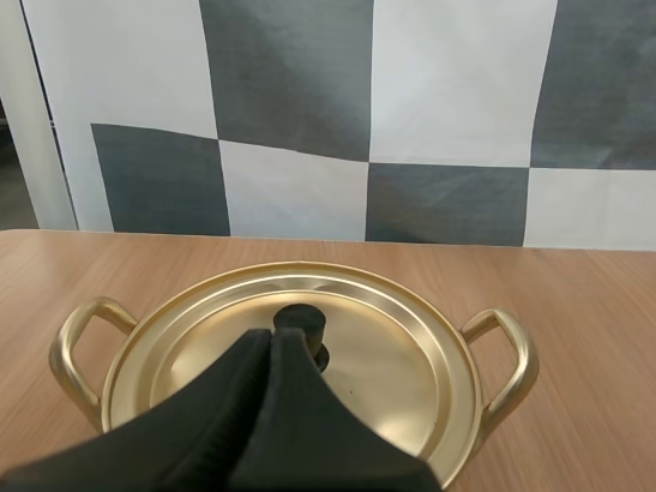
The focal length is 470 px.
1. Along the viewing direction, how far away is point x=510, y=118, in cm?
43.0 centimeters
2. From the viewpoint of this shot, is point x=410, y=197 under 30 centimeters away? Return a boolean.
false
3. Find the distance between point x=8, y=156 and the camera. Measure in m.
2.699 meters
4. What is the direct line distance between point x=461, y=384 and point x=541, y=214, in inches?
11.8 inches
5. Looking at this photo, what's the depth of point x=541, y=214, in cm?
45.6 centimeters
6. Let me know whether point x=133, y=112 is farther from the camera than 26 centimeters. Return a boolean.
true
